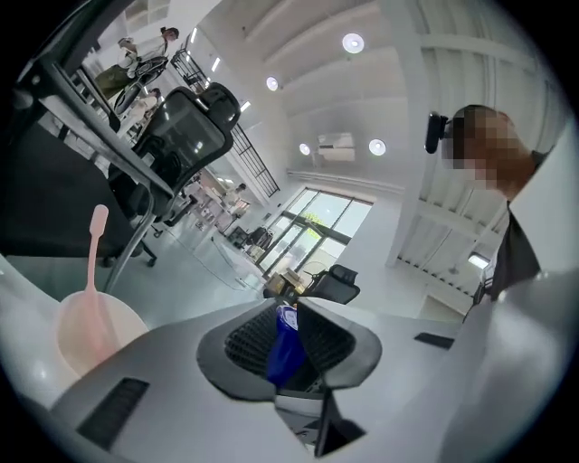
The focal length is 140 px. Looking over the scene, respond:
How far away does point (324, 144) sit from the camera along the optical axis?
4.269 metres

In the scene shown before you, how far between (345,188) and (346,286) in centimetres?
467.9

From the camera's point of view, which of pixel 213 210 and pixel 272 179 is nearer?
pixel 213 210

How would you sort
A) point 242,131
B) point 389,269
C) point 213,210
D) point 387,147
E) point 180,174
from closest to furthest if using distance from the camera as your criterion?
point 180,174 → point 213,210 → point 389,269 → point 387,147 → point 242,131

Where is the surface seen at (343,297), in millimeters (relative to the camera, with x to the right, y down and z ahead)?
(550, 631, 1168)

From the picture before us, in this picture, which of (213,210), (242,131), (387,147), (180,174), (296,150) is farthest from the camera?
(296,150)

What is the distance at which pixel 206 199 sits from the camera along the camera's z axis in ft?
5.603

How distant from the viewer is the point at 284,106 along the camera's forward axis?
4699 mm

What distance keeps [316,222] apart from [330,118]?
3.955 m

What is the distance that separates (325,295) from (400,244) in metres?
1.924

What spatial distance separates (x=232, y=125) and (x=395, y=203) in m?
4.828

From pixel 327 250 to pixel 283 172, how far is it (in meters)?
4.673

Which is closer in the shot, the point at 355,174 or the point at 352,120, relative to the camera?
the point at 352,120

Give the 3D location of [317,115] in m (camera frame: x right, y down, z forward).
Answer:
(1.248, -4.491, 4.230)

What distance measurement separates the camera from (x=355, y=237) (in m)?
3.633

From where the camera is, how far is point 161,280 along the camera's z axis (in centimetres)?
81.2

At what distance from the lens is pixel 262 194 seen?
20.374ft

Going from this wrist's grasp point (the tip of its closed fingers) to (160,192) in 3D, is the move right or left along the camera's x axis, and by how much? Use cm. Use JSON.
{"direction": "left", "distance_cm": 26.3}

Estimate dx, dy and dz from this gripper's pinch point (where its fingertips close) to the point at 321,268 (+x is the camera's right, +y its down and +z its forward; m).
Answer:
(1.058, 1.022, 3.779)

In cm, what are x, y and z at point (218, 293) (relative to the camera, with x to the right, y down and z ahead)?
(-79.5, 73.3, 144.7)

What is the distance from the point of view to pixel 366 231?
357.4 centimetres

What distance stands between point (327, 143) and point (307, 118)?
1720 millimetres

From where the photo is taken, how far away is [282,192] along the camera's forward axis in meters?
6.621

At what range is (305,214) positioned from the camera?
5.509 meters

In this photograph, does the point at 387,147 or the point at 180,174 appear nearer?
the point at 180,174

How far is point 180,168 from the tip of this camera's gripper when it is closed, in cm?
80.1

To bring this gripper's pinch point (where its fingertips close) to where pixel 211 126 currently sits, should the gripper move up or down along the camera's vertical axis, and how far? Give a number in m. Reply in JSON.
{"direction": "up", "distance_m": 0.566}
